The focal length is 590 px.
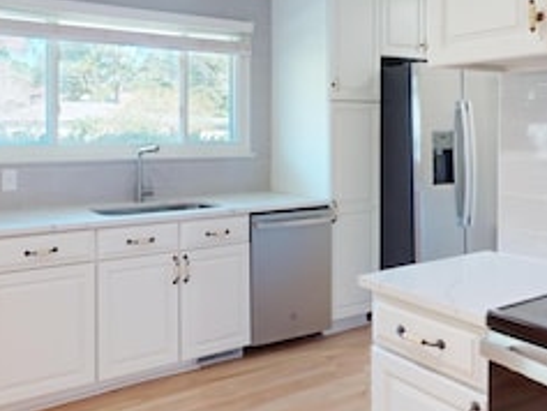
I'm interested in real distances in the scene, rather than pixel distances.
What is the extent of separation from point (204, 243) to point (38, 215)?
90 centimetres

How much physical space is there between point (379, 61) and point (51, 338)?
2.69 m

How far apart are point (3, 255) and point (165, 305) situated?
0.91m

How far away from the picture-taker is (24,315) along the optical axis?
2.71 meters

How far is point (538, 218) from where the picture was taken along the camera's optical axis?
6.53 ft

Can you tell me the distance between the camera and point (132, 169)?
11.9 feet

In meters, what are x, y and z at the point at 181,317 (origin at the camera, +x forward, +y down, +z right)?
(3.26, 0.59, -0.52)

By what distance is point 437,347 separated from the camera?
160cm

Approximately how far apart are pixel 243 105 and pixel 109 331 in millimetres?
1835

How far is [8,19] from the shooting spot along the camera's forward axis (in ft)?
10.1

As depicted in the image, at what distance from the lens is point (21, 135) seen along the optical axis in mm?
3242

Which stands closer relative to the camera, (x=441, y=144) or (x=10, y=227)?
(x=10, y=227)

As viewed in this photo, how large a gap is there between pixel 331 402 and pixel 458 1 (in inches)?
80.9

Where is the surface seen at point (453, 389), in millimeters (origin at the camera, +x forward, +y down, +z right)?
(1558, 432, 424)

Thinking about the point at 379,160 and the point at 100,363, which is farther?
the point at 379,160

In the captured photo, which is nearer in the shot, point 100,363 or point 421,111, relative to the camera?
point 100,363

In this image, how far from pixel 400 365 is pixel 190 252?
175 centimetres

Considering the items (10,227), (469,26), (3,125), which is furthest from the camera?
(3,125)

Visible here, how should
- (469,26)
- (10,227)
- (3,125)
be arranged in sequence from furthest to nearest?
(3,125) > (10,227) > (469,26)

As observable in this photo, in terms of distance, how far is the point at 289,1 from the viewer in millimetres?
4014

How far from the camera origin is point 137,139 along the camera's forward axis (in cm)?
366

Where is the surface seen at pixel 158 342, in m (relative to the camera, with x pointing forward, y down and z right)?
(3.19, 0.71, -0.63)

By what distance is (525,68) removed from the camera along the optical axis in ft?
6.33
